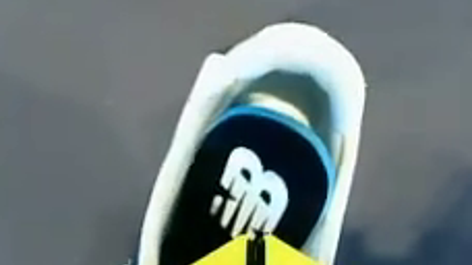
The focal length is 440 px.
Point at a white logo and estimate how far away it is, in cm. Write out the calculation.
Location: (253, 195)
Opposite edges: (223, 183), (282, 213)
Apparent size = √((282 − 223)² + (213 − 183)²) = 66 px
Real size ≈ 2.5 cm
Depth = focal length × real size / apparent size = 440 × 2.5 / 66 = 16.7 cm
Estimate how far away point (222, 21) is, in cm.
26.5
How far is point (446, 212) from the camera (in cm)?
26.1
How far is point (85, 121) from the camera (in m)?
0.25
